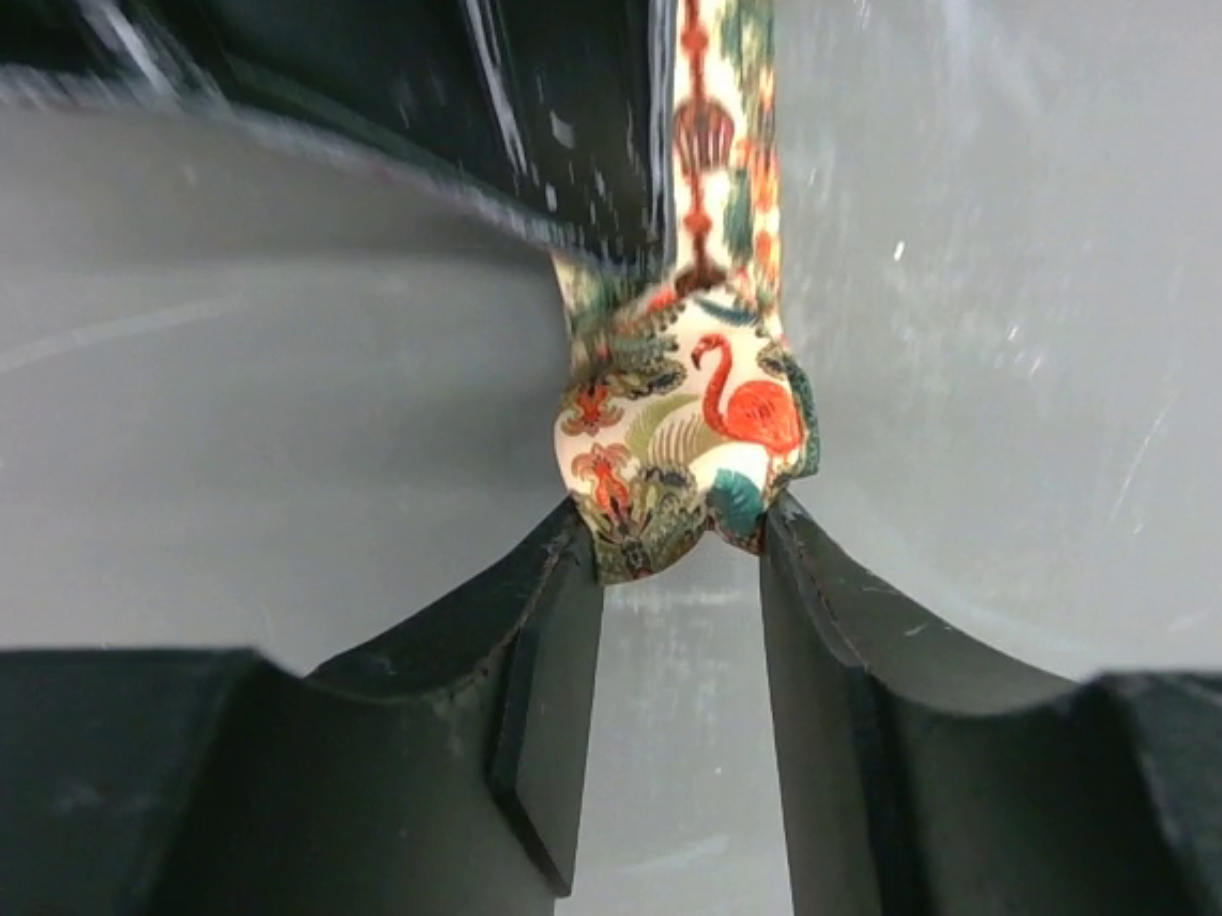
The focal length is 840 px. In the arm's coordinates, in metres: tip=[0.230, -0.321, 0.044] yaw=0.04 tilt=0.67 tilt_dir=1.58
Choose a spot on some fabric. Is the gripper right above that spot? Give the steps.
Fabric: pixel (685, 429)
Spot straight below the gripper: (679, 511)
Offset right in the picture ~ 0.002 m
Offset up in the picture ~ 0.021 m
Picture right, in the arm's axes = (cos(yaw), sin(yaw)) = (cos(0.04), sin(0.04)) = (0.999, 0.040)
Picture up, in the arm's axes = (-sin(yaw), cos(yaw)) = (-0.040, 0.999)
Move = offset right * picture right + offset up * picture up = 0.002 * (0.999, 0.040) + 0.021 * (-0.040, 0.999) = (0.001, 0.021) m
Target = tip + move = (0.230, -0.321) + (0.001, 0.021) = (0.231, -0.300) m
Distance to move = sqrt(0.001**2 + 0.021**2) = 0.021 m
Lined up (within 0.02 m)? 0.021 >= 0.02, so no
